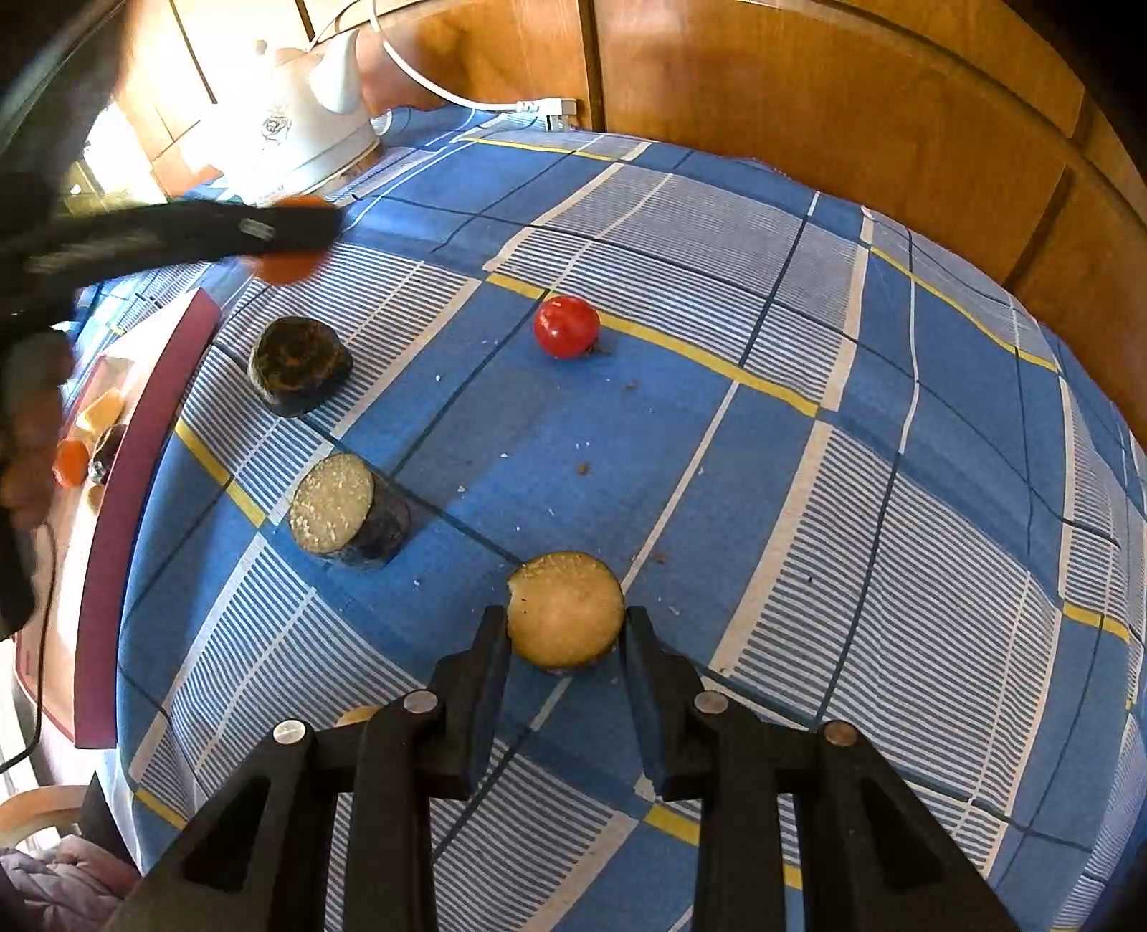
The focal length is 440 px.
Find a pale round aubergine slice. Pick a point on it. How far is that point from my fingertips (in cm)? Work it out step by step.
Where the fingertips would meet: pixel (568, 622), depth ~ 12.9 cm
Pale round aubergine slice: pixel (567, 610), depth ~ 10.8 cm
Forward = object depth - fingertip depth = 10.8 - 12.9 = -2.1 cm
Right of the fingertips ~ 0.0 cm
Down from the fingertips ~ -0.9 cm
Distance = sqrt(forward**2 + right**2 + down**2) = sqrt((-2.1)**2 + 0.0**2 + (-0.9)**2) = 2.3 cm
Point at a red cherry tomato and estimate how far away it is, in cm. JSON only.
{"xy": [567, 327], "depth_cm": 16.0}
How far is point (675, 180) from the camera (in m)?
0.226
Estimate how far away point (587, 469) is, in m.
0.153
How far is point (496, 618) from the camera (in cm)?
11.0
